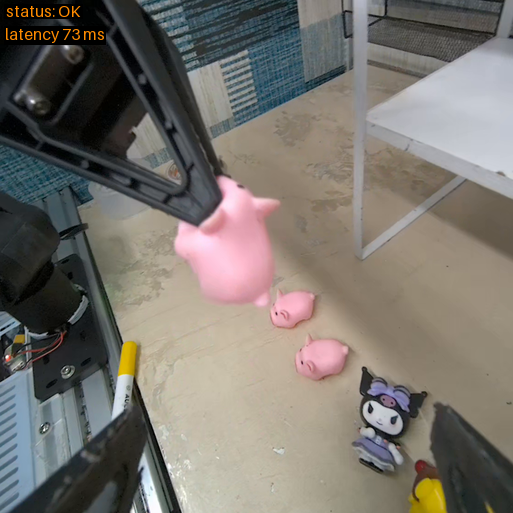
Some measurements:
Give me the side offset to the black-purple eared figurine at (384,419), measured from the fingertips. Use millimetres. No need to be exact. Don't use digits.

right by seventy-three millimetres

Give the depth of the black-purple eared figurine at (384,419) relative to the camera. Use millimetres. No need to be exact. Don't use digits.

two hundred thirty-one millimetres

